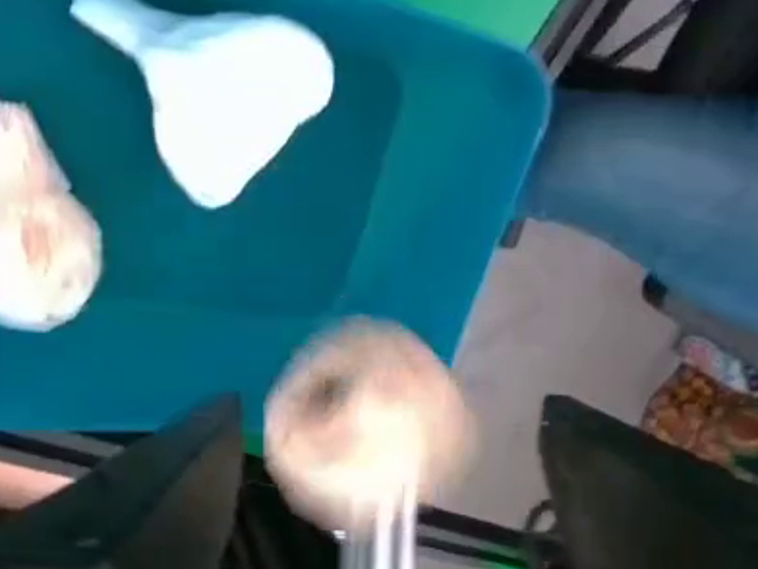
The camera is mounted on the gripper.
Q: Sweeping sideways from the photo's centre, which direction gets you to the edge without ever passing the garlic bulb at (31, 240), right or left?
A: Right
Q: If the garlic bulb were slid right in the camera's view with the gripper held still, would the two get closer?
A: Yes
